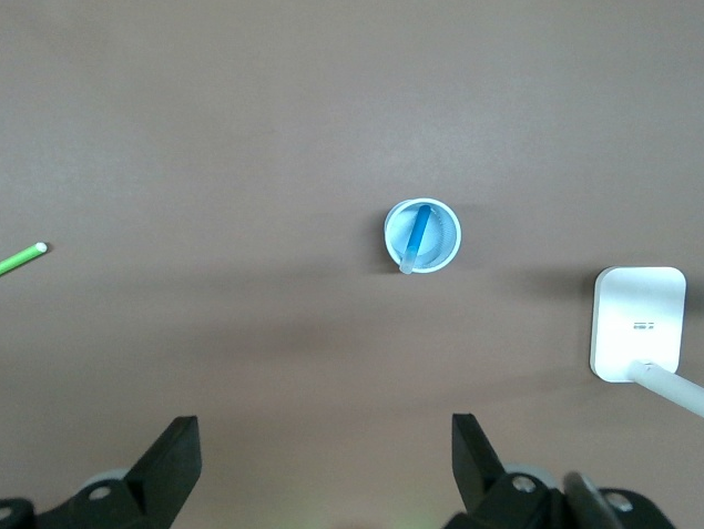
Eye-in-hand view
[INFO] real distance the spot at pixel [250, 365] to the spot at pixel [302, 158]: 314 mm.
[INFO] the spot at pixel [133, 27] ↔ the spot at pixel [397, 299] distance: 521 mm.
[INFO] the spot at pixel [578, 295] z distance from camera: 613 mm.
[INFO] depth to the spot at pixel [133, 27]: 577 mm.
